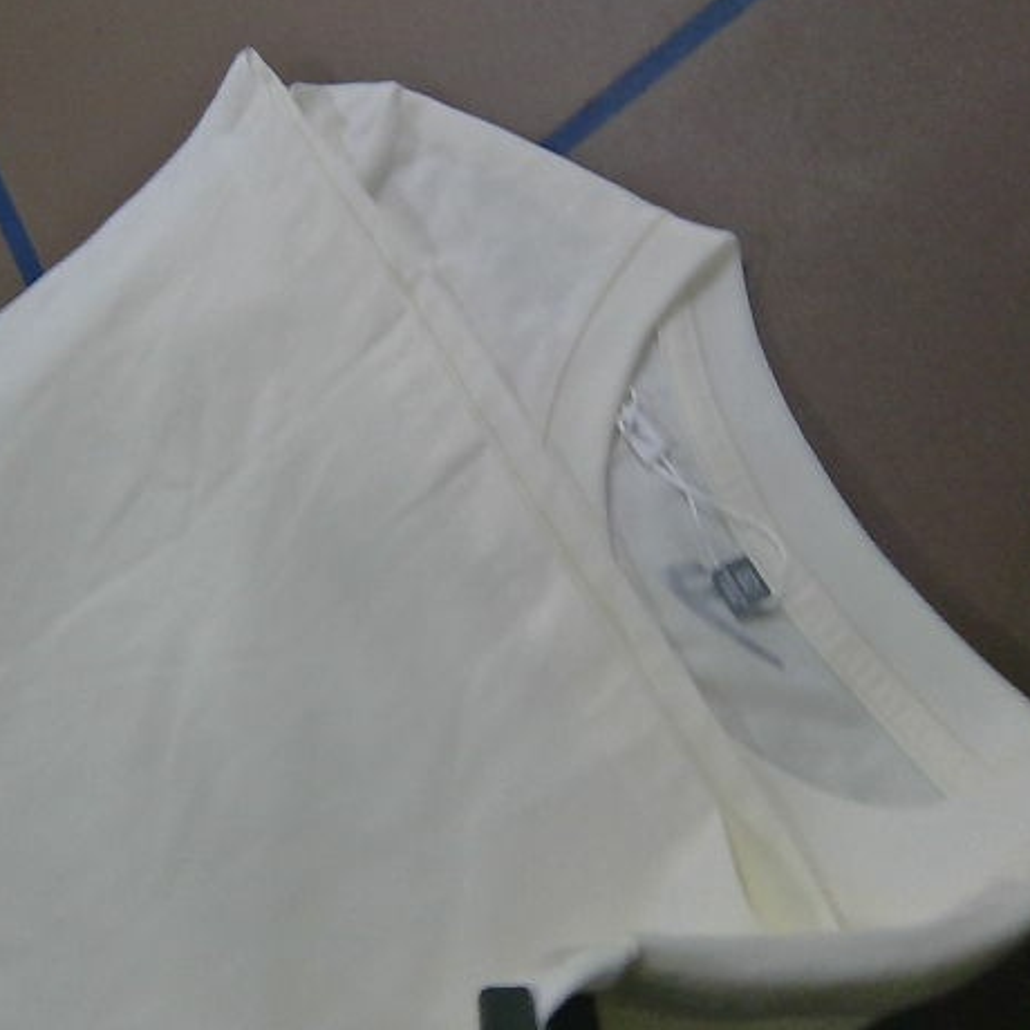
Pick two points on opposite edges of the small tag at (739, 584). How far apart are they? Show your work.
Physical size ~ 1.5 cm
Opposite edges: (725, 562), (758, 611)
Size in the image = sqrt((758 - 725)**2 + (611 - 562)**2) = 59 px
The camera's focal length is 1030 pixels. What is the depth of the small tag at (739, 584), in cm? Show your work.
Distance from the camera = focal length * physical size / size in the image = 1030 * 1.5 / 59 = 26.2 cm
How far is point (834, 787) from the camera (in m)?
0.258
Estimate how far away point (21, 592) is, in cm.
37.9
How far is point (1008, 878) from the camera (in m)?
0.223
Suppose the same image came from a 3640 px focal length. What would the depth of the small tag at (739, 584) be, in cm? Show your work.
Distance from the camera = focal length * physical size / size in the image = 3640 * 1.5 / 59 = 92.5 cm
